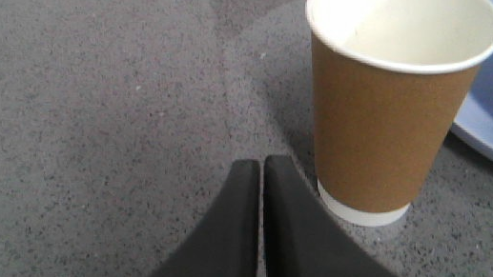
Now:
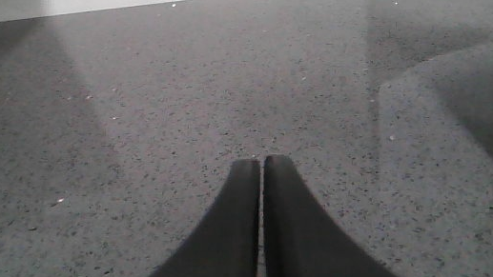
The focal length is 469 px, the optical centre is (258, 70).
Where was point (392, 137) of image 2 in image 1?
[224, 164]
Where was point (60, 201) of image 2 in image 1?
out of view
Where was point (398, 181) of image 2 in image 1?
hidden
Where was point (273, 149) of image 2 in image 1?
[104, 195]
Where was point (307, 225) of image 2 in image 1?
on the gripper
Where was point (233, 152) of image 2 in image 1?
[60, 205]
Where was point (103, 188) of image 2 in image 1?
out of view
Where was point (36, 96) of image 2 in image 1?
out of view
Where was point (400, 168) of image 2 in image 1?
hidden
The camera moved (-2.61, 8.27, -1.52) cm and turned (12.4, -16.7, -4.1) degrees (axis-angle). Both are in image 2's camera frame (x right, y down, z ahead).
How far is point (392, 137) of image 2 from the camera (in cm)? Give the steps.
Match in image 1: (224, 164)
Lens distortion: small
With the camera's turn undone = (224, 164) rotated by (-12.4, 16.7, 4.1) degrees = (354, 282)
Shift in y = 282 - 137 = 145 px
Pixels from centre = 282 - 70 = 212 px
Depth = (focal length · move down - pixels from centre · move ahead) / shift = (469 · 8.27 - 212 · (-1.52)) / 145 = (3878.63 - (-322.24)) / 145 = 4200.87 / 145 = 29.0 cm
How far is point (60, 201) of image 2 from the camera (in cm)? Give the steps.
Match in image 1: out of view, so can't triangulate
Estimated depth ≈ 26.9 cm
